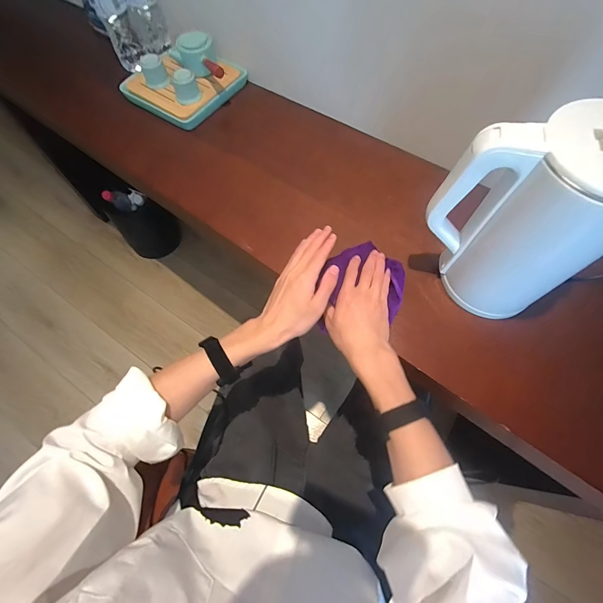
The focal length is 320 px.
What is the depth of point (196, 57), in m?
0.644
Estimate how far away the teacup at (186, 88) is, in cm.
66.3
